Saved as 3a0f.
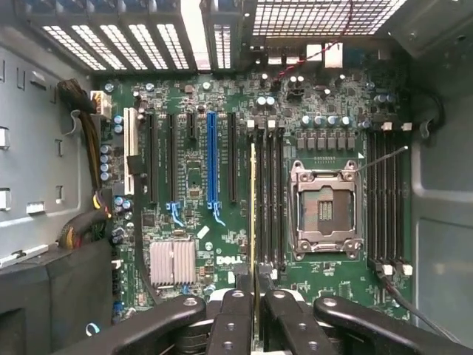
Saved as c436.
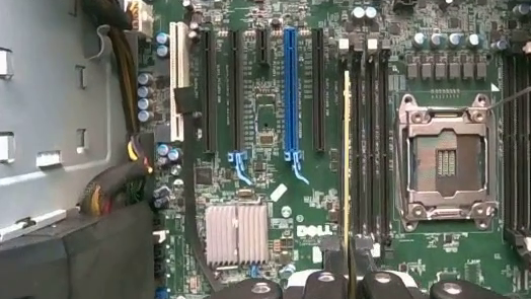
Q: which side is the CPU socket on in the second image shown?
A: Right.
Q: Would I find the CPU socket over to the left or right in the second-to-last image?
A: Right.
